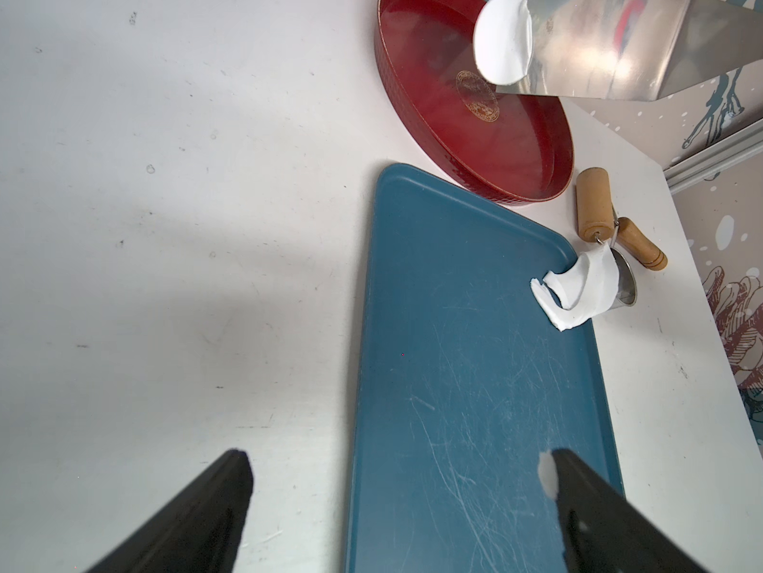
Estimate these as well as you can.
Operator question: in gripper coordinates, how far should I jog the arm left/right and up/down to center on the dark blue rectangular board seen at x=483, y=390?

Right: 65 mm and down: 102 mm

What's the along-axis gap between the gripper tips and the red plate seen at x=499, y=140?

365 mm

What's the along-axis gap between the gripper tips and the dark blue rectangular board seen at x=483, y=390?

130 mm

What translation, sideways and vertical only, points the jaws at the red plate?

Right: 120 mm and up: 51 mm

